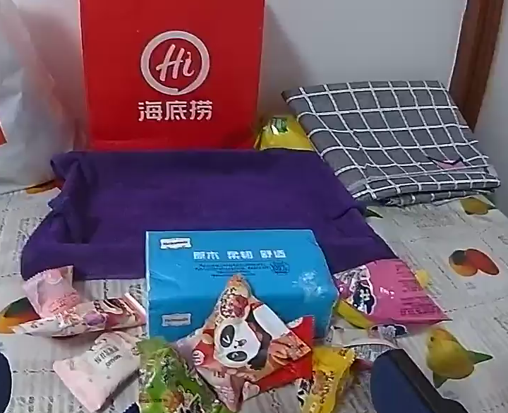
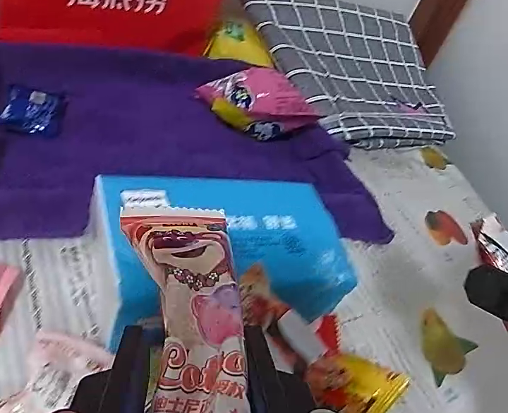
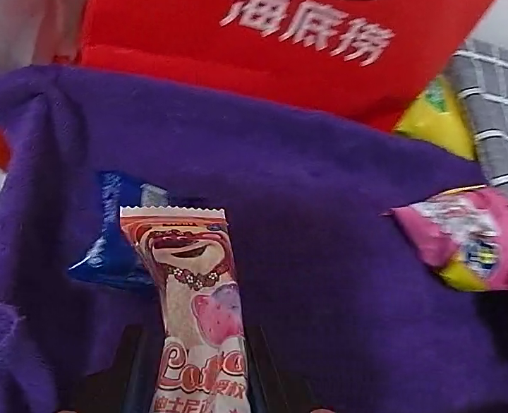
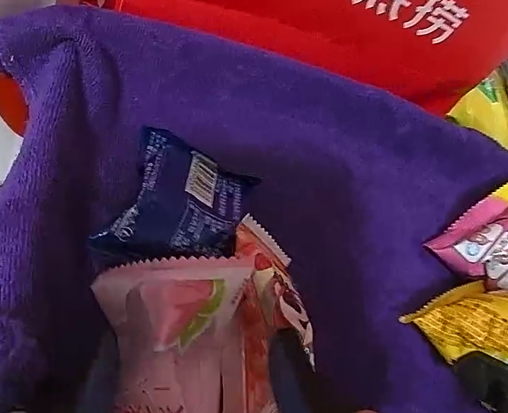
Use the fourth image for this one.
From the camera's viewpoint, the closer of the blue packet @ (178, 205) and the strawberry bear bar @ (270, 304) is the strawberry bear bar.
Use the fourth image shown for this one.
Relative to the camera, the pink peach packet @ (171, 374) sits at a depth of 10 cm.
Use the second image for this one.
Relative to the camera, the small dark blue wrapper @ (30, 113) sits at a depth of 30 cm.
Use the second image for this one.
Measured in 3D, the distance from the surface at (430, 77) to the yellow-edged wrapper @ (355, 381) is 70 cm.
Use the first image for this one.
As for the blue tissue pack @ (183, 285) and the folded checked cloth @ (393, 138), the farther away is the folded checked cloth.
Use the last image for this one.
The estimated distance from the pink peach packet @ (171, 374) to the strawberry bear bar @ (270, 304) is 3 cm.
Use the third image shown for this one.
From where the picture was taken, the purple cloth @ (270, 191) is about 25 cm away.
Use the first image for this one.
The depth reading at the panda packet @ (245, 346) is 29 cm.
